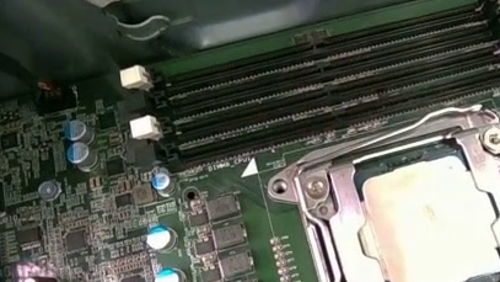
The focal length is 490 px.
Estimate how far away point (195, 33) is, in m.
0.193
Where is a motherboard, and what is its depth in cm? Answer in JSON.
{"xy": [162, 222], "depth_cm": 17.6}
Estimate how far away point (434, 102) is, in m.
0.191
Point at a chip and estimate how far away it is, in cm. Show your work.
Position in the image: (222, 207)
Edge pixels: (208, 211), (237, 202)
Size in the image = sqrt((237 - 208)^2 + (211 - 202)^2) = 30 px
Actual size: about 1.1 cm
Distance = focal length * actual size / size in the image = 490 * 1.1 / 30 = 18.0 cm
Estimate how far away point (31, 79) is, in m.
0.169
